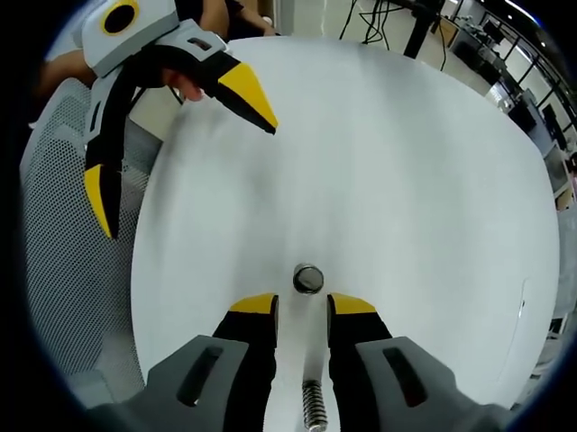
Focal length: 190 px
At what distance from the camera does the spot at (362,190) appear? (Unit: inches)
6.3 inches

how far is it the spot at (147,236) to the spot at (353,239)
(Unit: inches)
7.7 inches

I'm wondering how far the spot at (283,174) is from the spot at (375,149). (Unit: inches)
3.7 inches

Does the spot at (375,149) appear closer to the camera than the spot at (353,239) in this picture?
No

